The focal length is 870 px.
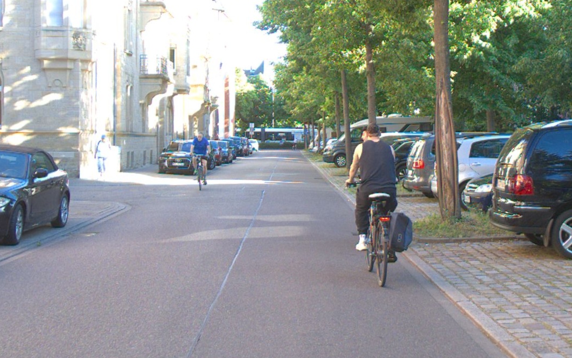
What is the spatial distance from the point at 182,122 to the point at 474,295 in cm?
5665

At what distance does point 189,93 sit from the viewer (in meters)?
55.8

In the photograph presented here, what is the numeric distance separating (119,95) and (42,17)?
746 centimetres

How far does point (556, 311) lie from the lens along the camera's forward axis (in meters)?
7.84

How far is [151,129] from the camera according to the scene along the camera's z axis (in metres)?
48.2

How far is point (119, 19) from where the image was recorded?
39.2m

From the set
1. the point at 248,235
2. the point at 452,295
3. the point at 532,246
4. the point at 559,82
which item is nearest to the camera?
the point at 452,295

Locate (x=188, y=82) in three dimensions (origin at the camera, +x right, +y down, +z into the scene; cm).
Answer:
(-620, -589, 5541)

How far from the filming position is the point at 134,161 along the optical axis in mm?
42498

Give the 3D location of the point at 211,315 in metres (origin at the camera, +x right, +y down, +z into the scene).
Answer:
(-0.66, 1.14, 7.75)

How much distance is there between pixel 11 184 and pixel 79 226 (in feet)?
9.52

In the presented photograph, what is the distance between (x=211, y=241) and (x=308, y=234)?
71.9 inches

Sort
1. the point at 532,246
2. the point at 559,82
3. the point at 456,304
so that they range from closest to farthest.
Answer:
the point at 456,304, the point at 532,246, the point at 559,82

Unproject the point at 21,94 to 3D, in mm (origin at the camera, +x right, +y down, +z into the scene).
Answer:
(-9925, -3020, 32797)

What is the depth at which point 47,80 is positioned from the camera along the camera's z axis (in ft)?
108

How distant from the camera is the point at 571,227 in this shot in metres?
11.2

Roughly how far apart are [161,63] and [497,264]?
4406cm

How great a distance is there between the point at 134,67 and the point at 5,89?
10.4m

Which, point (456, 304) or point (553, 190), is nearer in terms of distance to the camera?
point (456, 304)

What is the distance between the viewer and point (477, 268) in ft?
34.6

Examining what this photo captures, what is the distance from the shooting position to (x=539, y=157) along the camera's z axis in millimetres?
11381

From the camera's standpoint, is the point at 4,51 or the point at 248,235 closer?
the point at 248,235

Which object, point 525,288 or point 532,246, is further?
point 532,246
